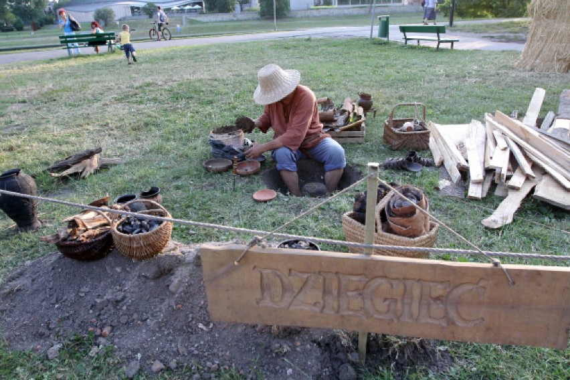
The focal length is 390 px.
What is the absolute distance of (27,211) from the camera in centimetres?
380

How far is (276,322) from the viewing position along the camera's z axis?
2.14m

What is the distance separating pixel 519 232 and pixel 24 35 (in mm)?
44232

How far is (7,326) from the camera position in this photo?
2.81 metres

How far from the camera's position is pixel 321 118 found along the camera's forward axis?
584 cm

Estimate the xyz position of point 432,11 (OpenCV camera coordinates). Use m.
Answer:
(7.87, -9.52, 20.80)

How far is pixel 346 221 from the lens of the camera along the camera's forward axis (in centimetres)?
310

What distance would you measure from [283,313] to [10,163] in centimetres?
532

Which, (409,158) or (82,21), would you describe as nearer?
(409,158)

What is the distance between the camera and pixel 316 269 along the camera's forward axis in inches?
78.9

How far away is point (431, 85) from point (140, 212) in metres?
7.64

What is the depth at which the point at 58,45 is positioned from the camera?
2153 centimetres

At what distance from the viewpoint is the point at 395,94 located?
823cm

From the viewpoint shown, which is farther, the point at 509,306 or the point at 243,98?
the point at 243,98

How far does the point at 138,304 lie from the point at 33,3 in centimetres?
5891

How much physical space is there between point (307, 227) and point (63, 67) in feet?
43.6

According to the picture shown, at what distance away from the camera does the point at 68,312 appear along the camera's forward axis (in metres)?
2.85

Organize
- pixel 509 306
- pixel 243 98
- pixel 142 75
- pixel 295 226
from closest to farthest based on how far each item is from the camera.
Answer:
1. pixel 509 306
2. pixel 295 226
3. pixel 243 98
4. pixel 142 75

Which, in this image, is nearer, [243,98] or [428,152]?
[428,152]

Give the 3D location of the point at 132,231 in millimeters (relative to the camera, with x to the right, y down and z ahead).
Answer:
(-1188, 325, 3027)

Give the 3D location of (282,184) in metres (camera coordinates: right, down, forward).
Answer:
(-0.03, -0.07, 4.97)

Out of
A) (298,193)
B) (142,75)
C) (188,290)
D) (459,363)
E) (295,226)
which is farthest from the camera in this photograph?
(142,75)

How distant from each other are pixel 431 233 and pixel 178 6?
67.0 m
